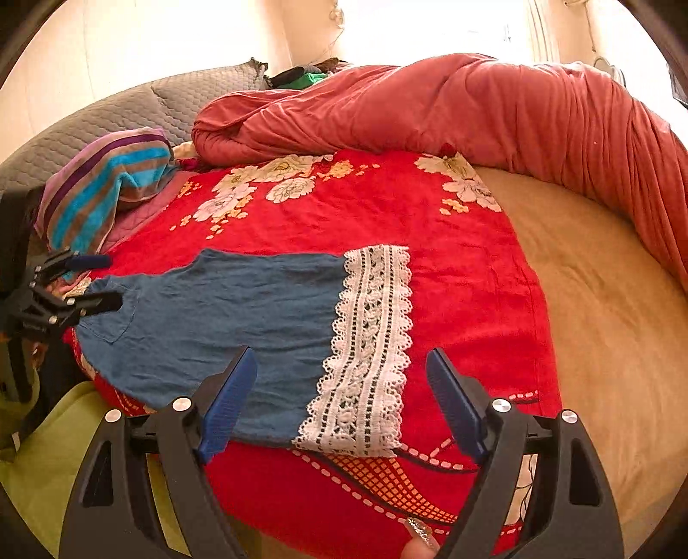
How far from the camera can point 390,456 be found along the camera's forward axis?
13.9 centimetres

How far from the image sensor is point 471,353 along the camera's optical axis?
0.186m

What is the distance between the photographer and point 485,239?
0.293 m

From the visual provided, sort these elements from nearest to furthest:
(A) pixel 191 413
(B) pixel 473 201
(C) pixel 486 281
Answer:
1. (A) pixel 191 413
2. (C) pixel 486 281
3. (B) pixel 473 201

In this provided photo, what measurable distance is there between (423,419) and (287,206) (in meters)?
0.422

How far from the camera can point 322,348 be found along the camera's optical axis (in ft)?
0.710

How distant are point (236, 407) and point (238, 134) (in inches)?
38.34

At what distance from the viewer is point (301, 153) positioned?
0.688 metres

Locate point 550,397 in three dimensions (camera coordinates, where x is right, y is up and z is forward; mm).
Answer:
(159, -87, 140)

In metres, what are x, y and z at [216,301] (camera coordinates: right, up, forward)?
(-0.146, -0.021, 0.283)

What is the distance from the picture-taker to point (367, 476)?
0.136 meters

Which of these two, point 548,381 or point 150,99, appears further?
point 150,99

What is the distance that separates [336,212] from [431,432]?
35.7 centimetres

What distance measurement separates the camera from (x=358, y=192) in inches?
18.39

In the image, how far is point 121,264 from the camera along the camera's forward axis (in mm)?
466

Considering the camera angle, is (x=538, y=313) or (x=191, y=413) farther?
(x=538, y=313)

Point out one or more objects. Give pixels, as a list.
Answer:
- striped pillow (103, 181)
- lace hem (370, 344)

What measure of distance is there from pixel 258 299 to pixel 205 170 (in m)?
0.881
